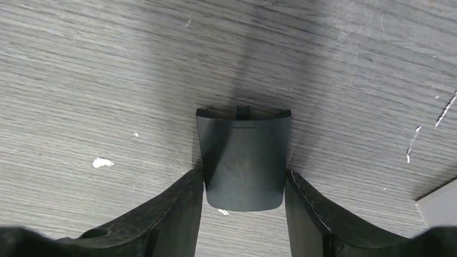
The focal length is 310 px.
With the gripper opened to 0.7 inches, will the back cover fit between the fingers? No
